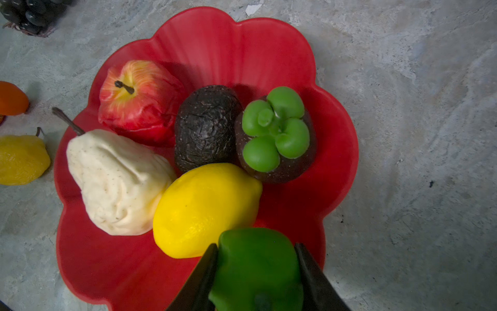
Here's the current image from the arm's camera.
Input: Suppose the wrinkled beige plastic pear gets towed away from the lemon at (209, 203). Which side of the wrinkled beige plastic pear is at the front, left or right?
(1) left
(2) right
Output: (1)
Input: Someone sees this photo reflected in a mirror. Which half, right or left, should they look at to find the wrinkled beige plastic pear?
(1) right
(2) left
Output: (1)
